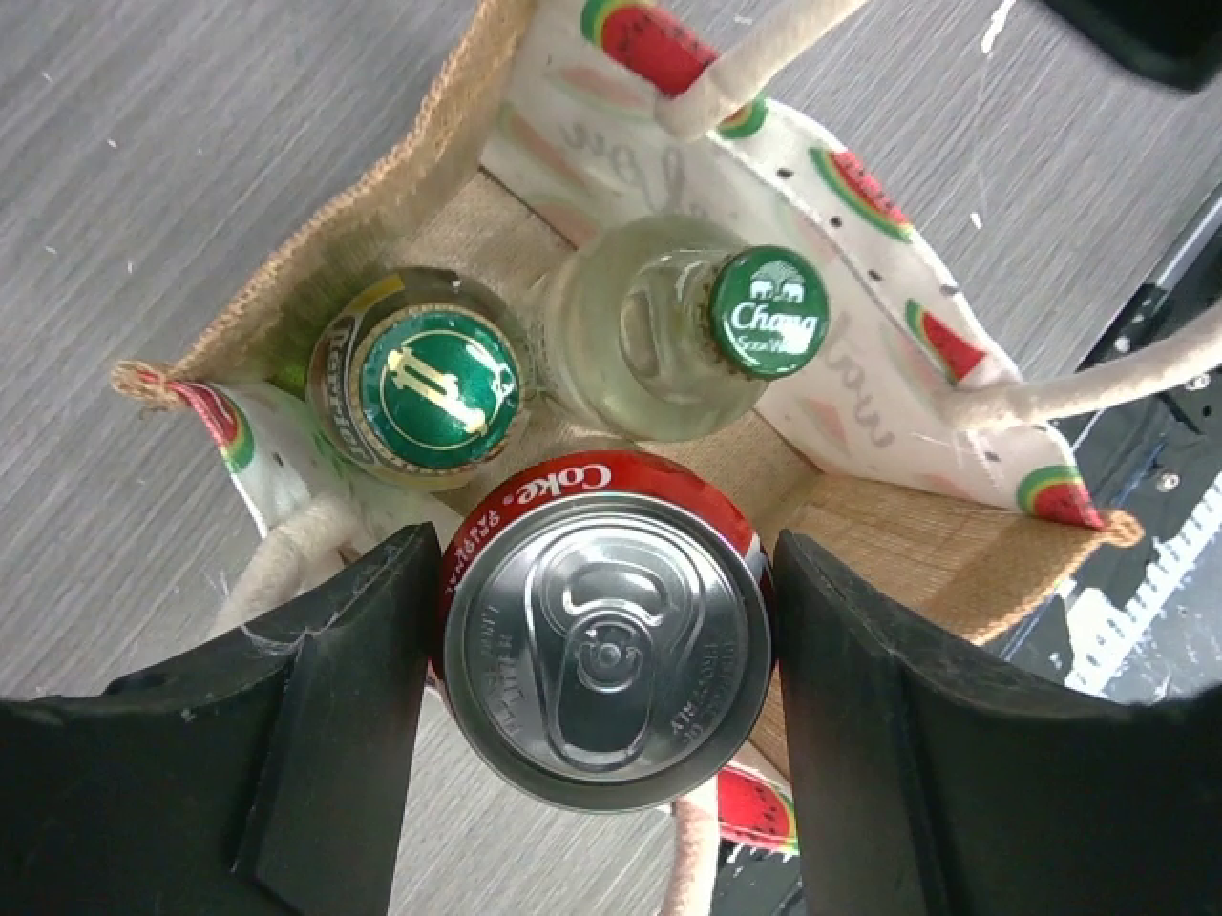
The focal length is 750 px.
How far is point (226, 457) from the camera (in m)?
0.139
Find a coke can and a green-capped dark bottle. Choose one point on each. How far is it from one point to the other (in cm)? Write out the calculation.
Coke can: pixel (604, 666), depth ~ 12.4 cm
Green-capped dark bottle: pixel (417, 373), depth ~ 11.3 cm
Offset in the image plane ~ 5.5 cm
Depth offset = 12.4 - 11.3 = 1.1 cm
Straight-line distance = sqrt(offset in the image plane**2 + depth offset**2) = sqrt(5.5**2 + 1.1**2) = 5.6 cm
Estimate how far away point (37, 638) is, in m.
0.268
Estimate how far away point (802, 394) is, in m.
0.278
